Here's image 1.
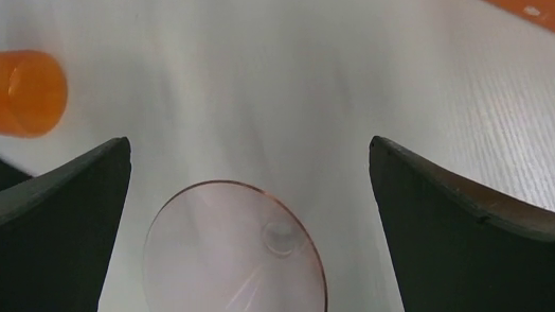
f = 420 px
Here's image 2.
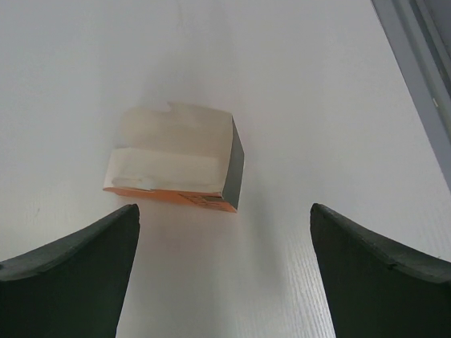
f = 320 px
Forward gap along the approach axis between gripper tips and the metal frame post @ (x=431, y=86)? roughly 8.0 inches
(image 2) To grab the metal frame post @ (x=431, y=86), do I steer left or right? right
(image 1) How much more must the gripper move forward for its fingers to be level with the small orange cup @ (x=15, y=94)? roughly 5.9 inches
